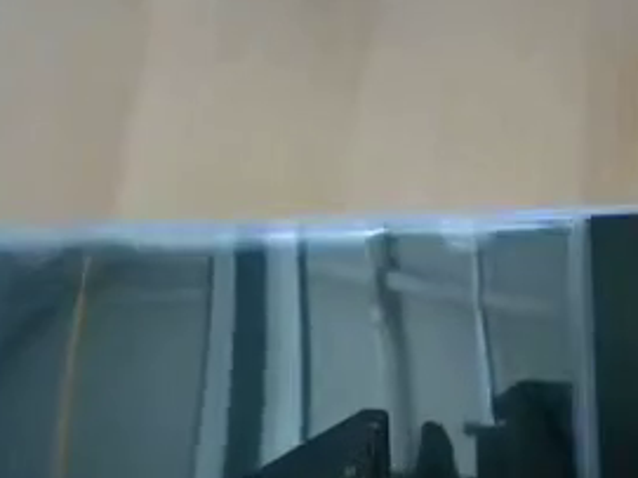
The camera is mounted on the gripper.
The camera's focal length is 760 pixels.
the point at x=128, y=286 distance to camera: 6.4 in
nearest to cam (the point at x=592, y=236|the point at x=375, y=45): the point at x=592, y=236
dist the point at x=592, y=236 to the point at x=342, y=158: 2.1 in
